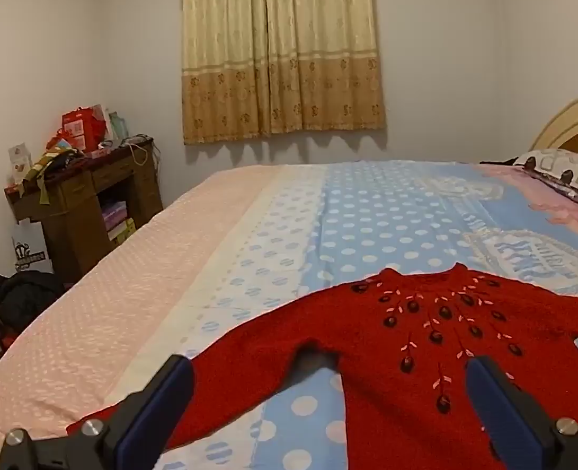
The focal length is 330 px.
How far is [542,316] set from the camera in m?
0.376

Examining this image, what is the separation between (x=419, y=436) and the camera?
27.2 cm

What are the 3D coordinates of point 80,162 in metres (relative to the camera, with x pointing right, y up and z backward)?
(-1.245, 0.451, -1.608)

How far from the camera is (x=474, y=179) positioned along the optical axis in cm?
115.6

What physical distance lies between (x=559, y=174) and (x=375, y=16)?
1.700m

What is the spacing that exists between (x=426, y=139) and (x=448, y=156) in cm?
22.1

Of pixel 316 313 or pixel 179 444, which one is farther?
pixel 316 313

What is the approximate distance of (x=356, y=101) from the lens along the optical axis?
213.5 cm

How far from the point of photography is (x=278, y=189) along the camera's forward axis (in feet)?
3.834

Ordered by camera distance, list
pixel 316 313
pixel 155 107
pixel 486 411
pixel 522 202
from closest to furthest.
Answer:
1. pixel 486 411
2. pixel 316 313
3. pixel 522 202
4. pixel 155 107

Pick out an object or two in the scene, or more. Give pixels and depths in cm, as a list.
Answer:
- red sweater (443, 412): 29.1 cm
- cluttered dresser (83, 199): 165.4 cm
- bed (284, 232): 81.9 cm

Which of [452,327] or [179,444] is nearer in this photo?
[179,444]

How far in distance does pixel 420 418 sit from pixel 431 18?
2.531 meters

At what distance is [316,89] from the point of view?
2145 mm

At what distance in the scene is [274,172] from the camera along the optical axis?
1490mm

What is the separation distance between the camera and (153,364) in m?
0.419

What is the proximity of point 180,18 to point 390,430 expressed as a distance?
2829 mm

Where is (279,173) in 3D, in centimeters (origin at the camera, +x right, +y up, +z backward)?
(-4.4, 27.7, -145.4)
